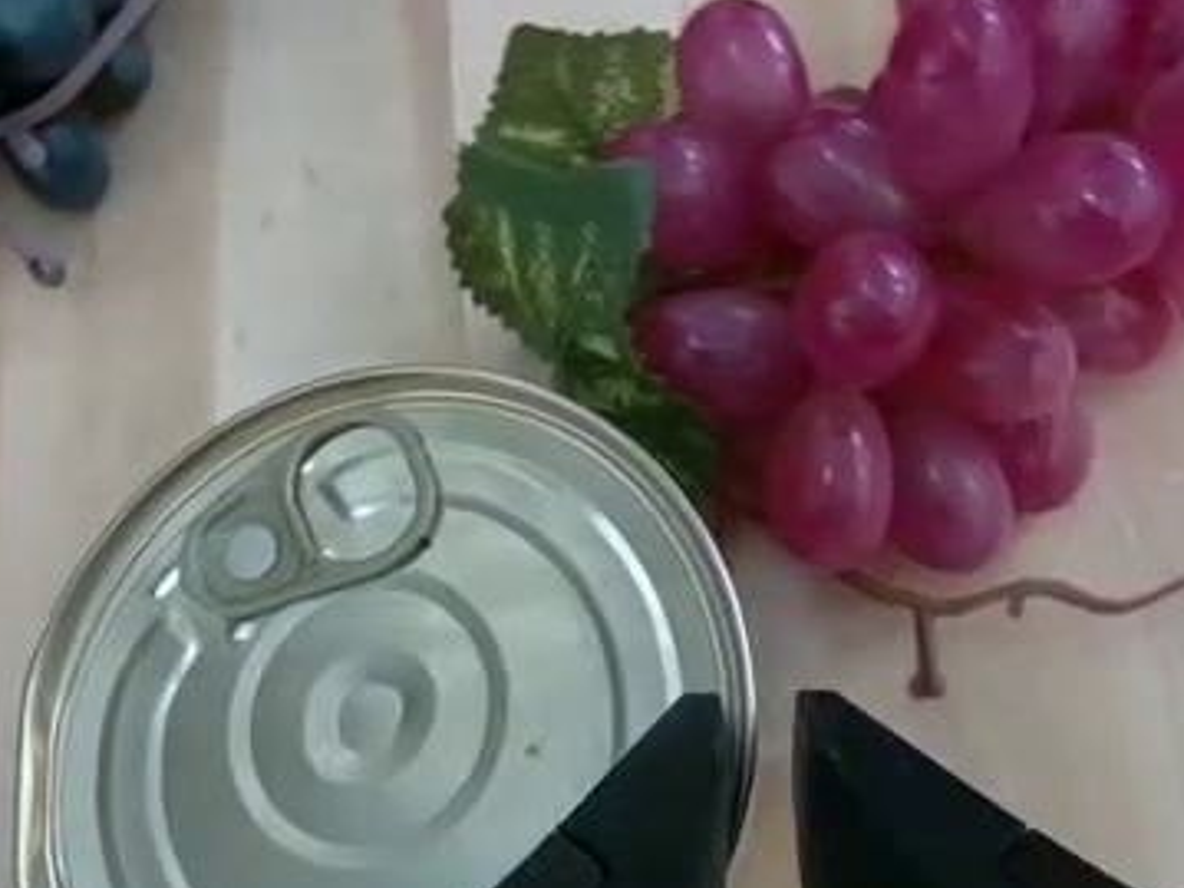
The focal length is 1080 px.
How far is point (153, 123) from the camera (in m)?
0.208
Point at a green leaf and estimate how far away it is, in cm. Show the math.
Position in the image: (585, 87)
Edges: (492, 93), (676, 102)
Apparent size = √((676 − 492)² + (102 − 93)²) = 184 px
Real size ≈ 2.5 cm
Distance = focal length × real size / apparent size = 1080 × 2.5 / 184 = 14.7 cm
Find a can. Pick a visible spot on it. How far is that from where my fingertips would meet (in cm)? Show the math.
Where the fingertips would meet: pixel (781, 752), depth ≈ 10.9 cm
Can: pixel (400, 605), depth ≈ 12.5 cm
Ahead = object depth − fingertip depth = 12.5 − 10.9 = 1.6 cm
Right of the fingertips ≈ -4.2 cm
Down from the fingertips ≈ -1.4 cm
Distance = √(ahead² + right² + down²) = √(1.6² + (-4.2)² + (-1.4)²) = 4.7 cm
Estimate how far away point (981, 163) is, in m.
0.120
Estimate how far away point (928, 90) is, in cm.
11.9
